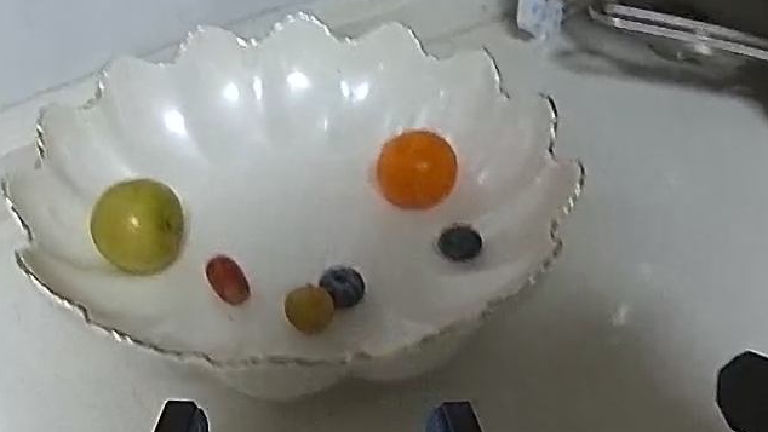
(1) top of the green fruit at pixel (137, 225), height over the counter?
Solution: Its top is 54 millimeters up.
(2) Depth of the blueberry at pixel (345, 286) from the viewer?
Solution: It's roughly 354 millimeters from the lens.
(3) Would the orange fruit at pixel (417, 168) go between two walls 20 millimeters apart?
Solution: No.
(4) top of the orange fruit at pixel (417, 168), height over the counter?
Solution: It reaches 45 millimeters.
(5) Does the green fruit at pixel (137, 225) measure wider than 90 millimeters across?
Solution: No.
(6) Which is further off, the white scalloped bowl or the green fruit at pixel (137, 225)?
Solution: Probably the white scalloped bowl.
